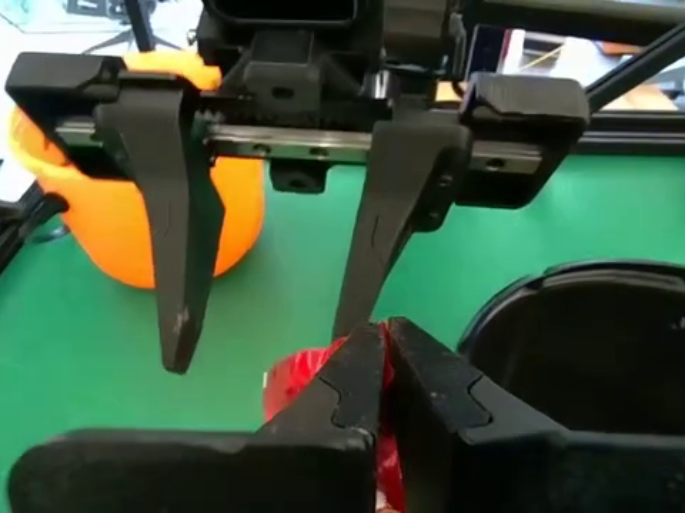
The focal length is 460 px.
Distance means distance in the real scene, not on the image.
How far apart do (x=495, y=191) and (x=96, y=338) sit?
0.299 metres

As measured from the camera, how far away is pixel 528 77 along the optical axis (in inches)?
5.35

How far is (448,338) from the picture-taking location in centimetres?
34.1

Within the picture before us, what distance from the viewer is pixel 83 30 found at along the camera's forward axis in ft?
9.309

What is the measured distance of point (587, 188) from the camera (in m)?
0.469

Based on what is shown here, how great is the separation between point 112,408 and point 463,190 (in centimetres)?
26.2

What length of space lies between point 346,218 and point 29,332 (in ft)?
0.900

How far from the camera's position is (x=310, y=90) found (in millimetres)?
144

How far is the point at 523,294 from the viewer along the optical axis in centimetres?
20.6

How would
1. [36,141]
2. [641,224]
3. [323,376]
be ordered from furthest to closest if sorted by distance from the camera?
[641,224] > [36,141] > [323,376]

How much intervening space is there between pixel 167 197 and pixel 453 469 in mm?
115

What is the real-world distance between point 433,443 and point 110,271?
338 millimetres

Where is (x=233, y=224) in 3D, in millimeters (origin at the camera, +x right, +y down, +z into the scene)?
(-81, -24, 340)

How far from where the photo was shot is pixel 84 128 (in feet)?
0.526

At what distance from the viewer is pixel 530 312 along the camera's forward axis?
0.695 feet

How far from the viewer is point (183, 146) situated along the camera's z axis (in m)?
0.136

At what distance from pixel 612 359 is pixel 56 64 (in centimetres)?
27.6

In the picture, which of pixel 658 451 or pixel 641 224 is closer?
pixel 658 451

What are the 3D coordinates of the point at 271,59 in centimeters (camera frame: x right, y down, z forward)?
(-2.2, -6.1, 14.3)

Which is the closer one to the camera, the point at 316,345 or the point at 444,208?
the point at 444,208

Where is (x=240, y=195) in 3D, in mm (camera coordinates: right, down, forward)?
(-73, -43, 328)

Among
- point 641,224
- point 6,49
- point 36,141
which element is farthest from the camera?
point 6,49

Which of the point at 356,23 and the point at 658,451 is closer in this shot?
the point at 658,451
